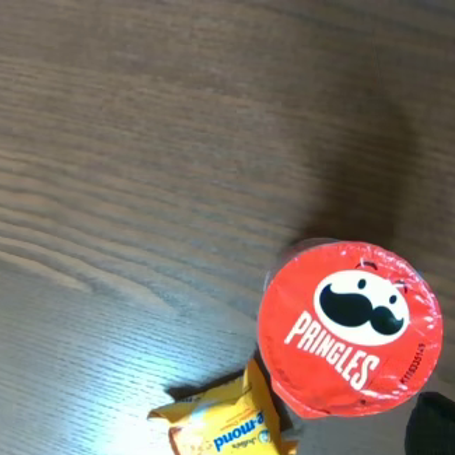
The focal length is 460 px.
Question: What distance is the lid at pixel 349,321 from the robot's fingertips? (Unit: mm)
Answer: The distance from the fingertips to the lid at pixel 349,321 is 106 millimeters.

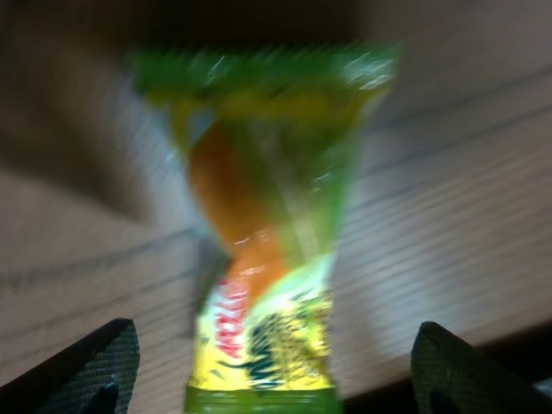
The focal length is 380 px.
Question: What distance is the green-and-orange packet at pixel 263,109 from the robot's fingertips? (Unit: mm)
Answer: The distance from the fingertips to the green-and-orange packet at pixel 263,109 is 57 millimeters.

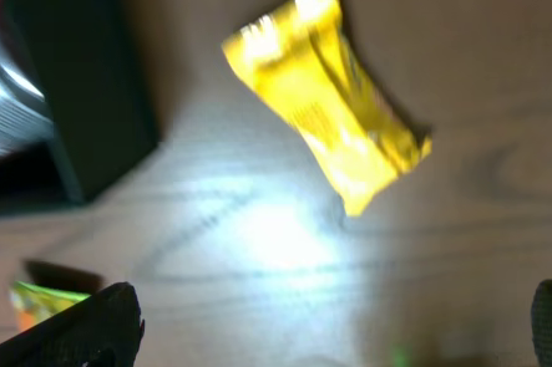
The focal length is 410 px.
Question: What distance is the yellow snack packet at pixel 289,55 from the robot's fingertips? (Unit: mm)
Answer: The distance from the fingertips to the yellow snack packet at pixel 289,55 is 142 millimeters.

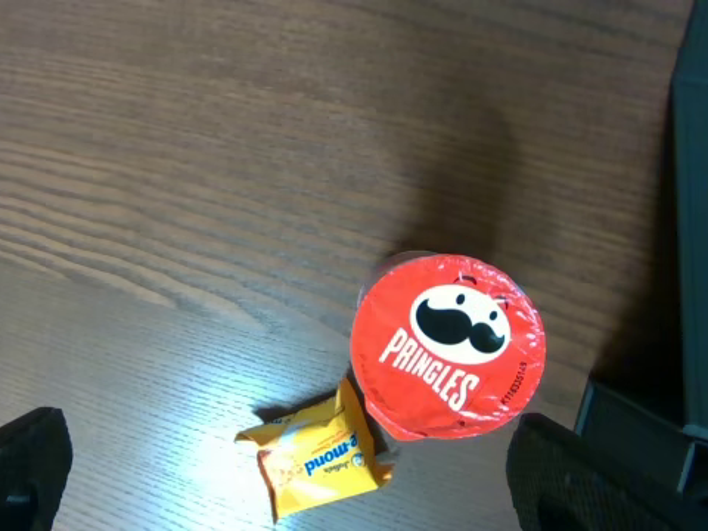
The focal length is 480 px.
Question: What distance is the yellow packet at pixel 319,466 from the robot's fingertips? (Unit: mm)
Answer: The distance from the fingertips to the yellow packet at pixel 319,466 is 184 millimeters.

